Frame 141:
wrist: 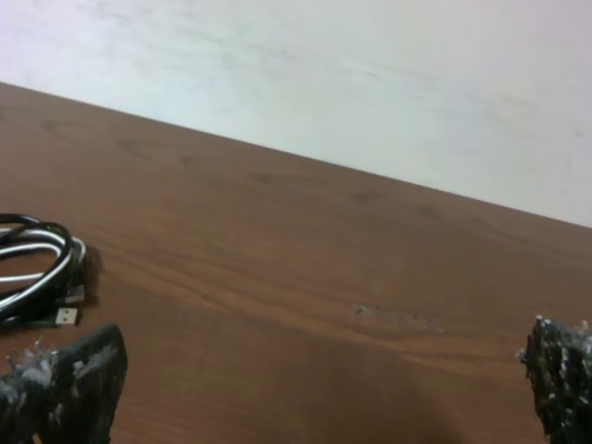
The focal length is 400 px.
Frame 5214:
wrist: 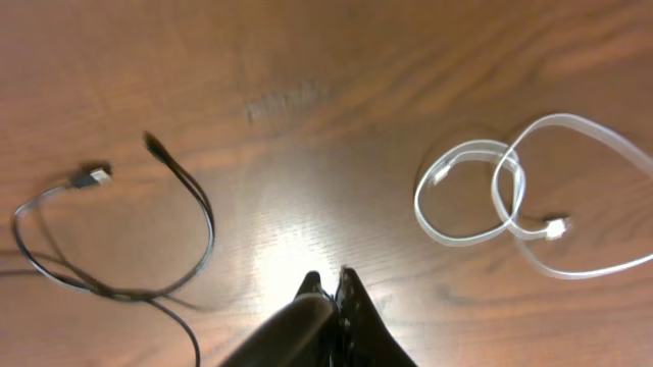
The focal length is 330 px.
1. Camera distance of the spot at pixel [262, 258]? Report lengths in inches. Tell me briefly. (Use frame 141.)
Roughly 15.3 inches from the viewpoint.
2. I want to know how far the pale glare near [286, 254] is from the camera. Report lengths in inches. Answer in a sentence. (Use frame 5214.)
It's roughly 13.6 inches from the lens.
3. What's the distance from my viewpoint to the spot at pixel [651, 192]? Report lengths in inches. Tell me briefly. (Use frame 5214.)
About 12.4 inches from the camera.
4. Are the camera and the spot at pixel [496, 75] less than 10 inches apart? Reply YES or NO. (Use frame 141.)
NO.
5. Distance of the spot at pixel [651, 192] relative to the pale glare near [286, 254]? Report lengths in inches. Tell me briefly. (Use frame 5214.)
Close to 14.2 inches.
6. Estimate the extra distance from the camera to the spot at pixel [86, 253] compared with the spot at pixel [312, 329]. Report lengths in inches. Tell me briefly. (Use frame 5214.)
Roughly 11.3 inches.
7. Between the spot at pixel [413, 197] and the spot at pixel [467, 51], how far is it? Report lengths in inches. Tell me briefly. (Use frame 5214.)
Close to 5.5 inches.
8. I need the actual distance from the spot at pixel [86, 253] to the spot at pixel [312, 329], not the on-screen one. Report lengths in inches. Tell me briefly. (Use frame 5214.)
15.2 inches
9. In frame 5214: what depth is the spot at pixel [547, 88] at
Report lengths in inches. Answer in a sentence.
It's roughly 11.6 inches from the lens.
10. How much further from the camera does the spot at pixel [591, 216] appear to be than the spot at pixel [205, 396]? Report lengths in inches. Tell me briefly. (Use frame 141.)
11.7 inches more distance.
